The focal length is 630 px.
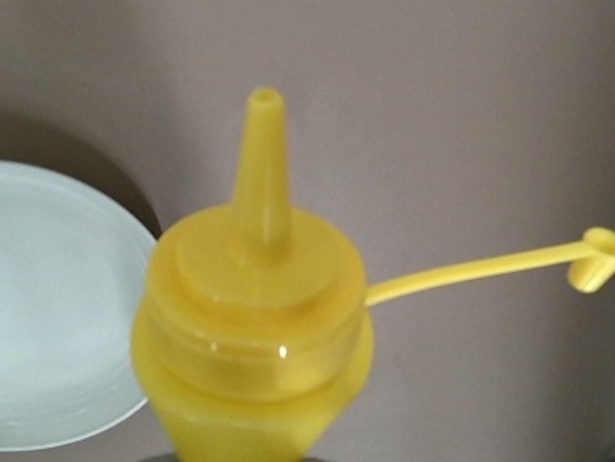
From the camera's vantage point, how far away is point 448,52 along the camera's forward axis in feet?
1.132

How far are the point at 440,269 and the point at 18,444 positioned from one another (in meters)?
0.288

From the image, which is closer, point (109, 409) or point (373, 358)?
point (109, 409)

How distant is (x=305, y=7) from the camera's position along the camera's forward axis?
315 millimetres

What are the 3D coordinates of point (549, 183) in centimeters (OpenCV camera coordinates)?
(15.6, -3.1, 40.9)

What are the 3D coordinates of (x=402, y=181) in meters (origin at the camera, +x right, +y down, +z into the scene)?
(0.058, -0.031, 0.384)

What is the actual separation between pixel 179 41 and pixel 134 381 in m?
0.216

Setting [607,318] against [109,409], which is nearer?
[109,409]

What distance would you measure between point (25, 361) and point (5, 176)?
136mm

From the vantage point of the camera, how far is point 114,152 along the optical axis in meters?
0.334

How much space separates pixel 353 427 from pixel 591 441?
0.781 feet

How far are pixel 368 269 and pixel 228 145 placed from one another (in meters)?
0.131

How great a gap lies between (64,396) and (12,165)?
174mm

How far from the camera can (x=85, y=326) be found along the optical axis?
0.385 m

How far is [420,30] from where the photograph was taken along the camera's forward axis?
1.098ft

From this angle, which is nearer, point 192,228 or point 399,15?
point 192,228

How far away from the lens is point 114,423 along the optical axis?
400mm

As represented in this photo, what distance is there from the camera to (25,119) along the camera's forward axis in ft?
1.029

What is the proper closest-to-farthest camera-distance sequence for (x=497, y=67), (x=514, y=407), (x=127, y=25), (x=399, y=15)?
(x=127, y=25), (x=399, y=15), (x=497, y=67), (x=514, y=407)

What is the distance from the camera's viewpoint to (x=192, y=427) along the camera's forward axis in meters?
0.105

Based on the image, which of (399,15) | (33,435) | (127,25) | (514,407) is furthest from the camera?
(514,407)

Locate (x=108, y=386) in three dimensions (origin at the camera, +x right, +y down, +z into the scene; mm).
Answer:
(-128, 99, 404)

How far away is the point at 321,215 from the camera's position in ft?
1.265
